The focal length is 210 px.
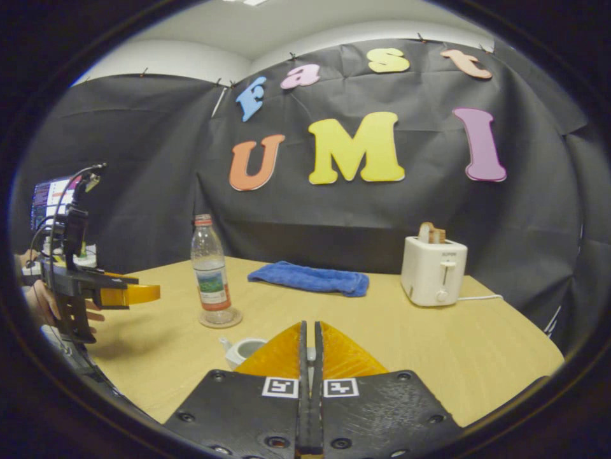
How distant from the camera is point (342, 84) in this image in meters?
0.68

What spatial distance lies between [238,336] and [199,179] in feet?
3.66

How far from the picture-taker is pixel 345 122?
2.221 ft

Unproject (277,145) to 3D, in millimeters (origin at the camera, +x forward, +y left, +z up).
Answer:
(848, 132, 433)

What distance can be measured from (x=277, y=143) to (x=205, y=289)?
783 millimetres

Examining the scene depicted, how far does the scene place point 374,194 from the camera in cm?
63.4

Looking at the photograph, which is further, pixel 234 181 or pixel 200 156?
pixel 200 156

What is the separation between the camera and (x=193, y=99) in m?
1.01

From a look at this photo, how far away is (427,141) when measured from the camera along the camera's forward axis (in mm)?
516

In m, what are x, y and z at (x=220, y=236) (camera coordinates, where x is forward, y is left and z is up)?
(1.022, 0.457, -0.038)

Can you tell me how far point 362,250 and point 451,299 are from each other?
0.36 meters

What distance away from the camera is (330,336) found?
114 millimetres

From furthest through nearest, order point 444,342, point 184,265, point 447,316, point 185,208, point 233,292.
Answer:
point 185,208, point 184,265, point 233,292, point 447,316, point 444,342

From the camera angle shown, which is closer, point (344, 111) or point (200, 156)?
point (344, 111)

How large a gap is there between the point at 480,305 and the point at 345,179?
2.017ft

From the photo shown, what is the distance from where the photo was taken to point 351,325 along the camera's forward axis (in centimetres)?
33.8

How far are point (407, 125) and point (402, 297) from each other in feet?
2.04

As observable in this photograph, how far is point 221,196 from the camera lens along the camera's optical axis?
100.3cm

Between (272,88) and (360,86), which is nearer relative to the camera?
(360,86)

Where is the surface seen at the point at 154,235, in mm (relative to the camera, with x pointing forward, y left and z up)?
(953, 889, -31)

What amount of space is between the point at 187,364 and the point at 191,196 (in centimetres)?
117.1

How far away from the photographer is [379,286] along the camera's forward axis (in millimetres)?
541

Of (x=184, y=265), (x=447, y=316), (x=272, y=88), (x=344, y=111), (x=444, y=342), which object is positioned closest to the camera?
(x=444, y=342)
